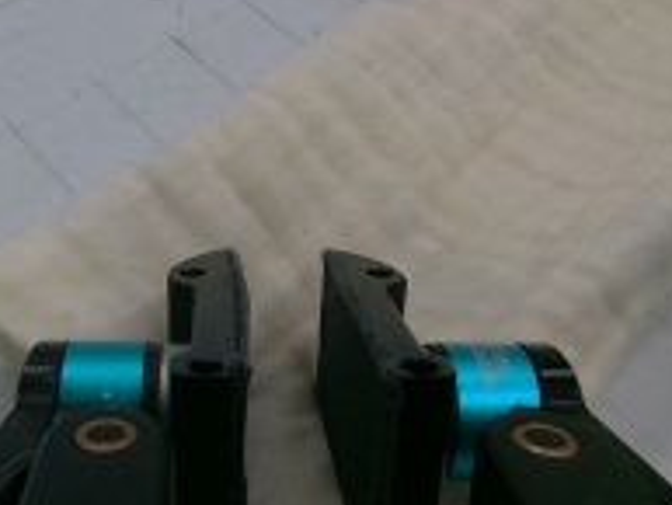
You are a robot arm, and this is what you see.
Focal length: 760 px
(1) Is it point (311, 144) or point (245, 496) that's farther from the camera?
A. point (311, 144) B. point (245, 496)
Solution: A. point (311, 144)
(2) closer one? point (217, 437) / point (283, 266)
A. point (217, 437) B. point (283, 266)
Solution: A. point (217, 437)
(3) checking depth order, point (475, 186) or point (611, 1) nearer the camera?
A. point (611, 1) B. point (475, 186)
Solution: B. point (475, 186)
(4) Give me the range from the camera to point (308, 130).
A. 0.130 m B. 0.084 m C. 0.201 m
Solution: A. 0.130 m
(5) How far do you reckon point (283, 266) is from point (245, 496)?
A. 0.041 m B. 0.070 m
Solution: A. 0.041 m
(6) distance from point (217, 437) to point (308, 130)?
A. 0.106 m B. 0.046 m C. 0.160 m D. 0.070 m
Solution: D. 0.070 m
